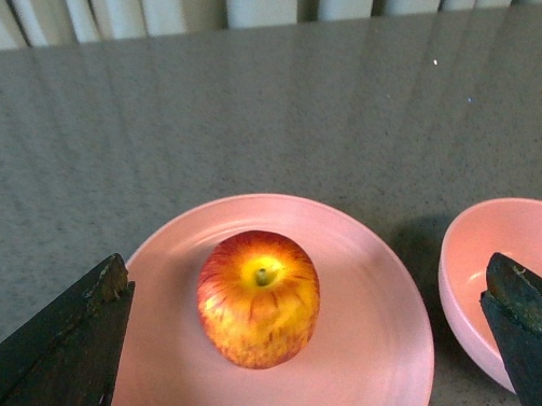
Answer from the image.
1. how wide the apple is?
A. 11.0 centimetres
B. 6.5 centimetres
B. 6.5 centimetres
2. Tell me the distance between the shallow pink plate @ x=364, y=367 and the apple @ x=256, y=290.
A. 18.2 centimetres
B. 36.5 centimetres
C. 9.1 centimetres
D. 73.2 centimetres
C. 9.1 centimetres
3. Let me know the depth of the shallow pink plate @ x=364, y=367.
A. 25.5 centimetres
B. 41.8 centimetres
A. 25.5 centimetres
